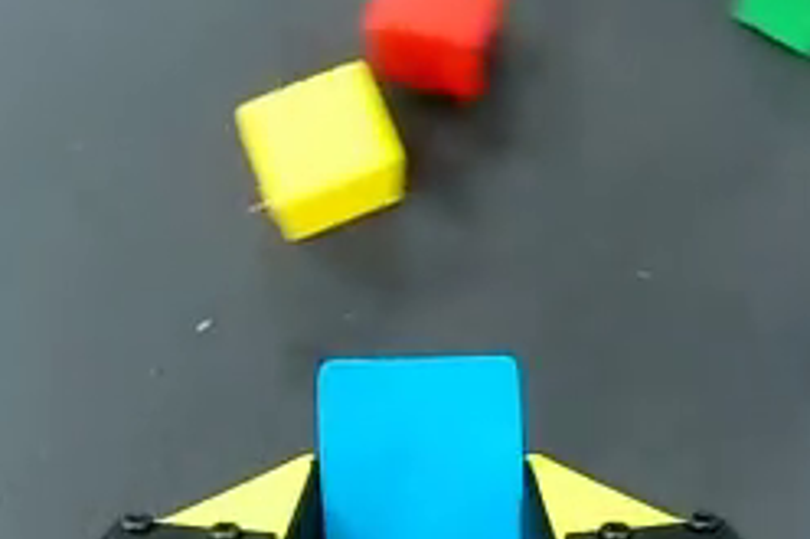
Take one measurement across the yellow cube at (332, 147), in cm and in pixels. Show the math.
Real size ≈ 3.5 cm
Opposite edges: (257, 176), (394, 124)
Size in the image = √((394 − 257)² + (176 − 124)²) = 147 px
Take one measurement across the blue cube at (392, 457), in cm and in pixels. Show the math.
Real size ≈ 2.9 cm
Opposite edges: (318, 457), (520, 457)
Size in the image = 520 − 318 = 202 px
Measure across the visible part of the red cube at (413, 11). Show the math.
Real size ≈ 3.3 cm
Opposite edges: (370, 1), (494, 30)
Size in the image = √((494 − 370)² + (30 − 1)²) = 127 px
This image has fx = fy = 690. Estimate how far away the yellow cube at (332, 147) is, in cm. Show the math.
Depth = focal length × real size / size in the image = 690 × 3.5 / 147 = 16.4 cm
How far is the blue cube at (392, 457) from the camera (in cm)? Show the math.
Depth = focal length × real size / size in the image = 690 × 2.9 / 202 = 9.9 cm
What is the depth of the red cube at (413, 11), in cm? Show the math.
Depth = focal length × real size / size in the image = 690 × 3.3 / 127 = 17.9 cm
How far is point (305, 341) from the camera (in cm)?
17.7
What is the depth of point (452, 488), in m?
0.094
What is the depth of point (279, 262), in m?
0.183
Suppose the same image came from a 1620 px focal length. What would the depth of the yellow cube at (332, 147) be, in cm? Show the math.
Depth = focal length × real size / size in the image = 1620 × 3.5 / 147 = 38.6 cm
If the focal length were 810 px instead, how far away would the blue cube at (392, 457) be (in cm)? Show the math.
Depth = focal length × real size / size in the image = 810 × 2.9 / 202 = 11.6 cm
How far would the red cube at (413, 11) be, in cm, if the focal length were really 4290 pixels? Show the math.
Depth = focal length × real size / size in the image = 4290 × 3.3 / 127 = 111.5 cm
